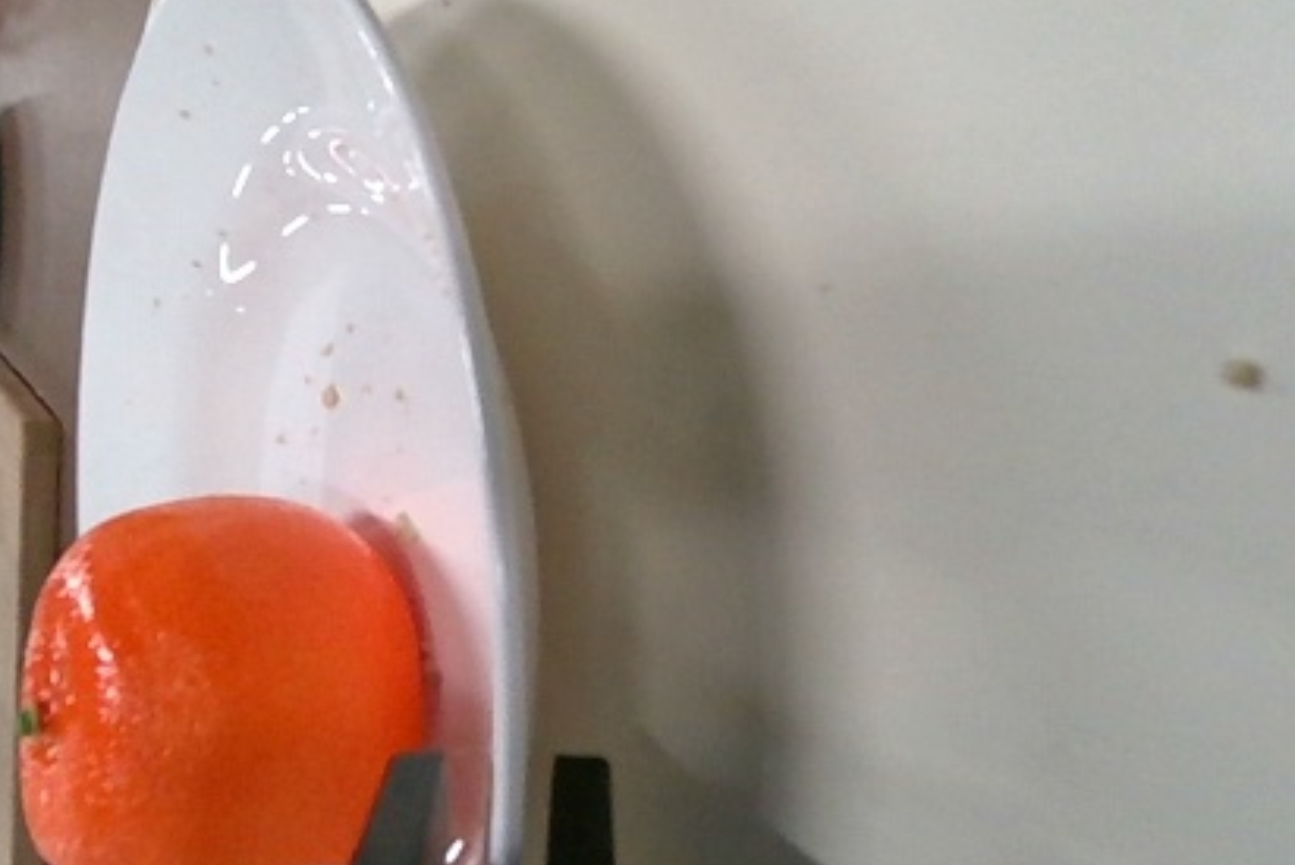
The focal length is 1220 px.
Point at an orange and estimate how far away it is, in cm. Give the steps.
Location: (215, 696)
Edges: (23, 714), (432, 714)
Apparent size = 432 - 23 = 409 px
True size ~ 6.5 cm
Distance from the camera = focal length * true size / apparent size = 1220 * 6.5 / 409 = 19.4 cm
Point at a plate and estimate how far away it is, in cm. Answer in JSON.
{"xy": [290, 319], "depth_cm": 25.3}
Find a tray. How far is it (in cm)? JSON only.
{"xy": [1076, 259], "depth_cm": 10.9}
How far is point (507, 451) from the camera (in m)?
0.14
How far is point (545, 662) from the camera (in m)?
0.19
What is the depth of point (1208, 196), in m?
0.10
